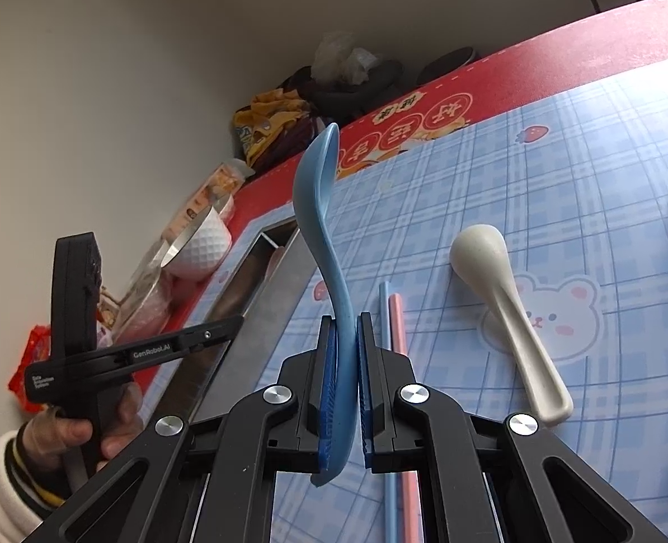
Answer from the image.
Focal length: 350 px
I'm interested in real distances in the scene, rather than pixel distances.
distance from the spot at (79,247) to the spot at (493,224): 275mm
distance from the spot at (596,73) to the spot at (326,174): 293mm
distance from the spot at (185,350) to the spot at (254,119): 1029mm
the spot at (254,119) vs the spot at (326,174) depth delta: 922mm
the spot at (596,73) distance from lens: 209mm
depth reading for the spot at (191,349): 211mm
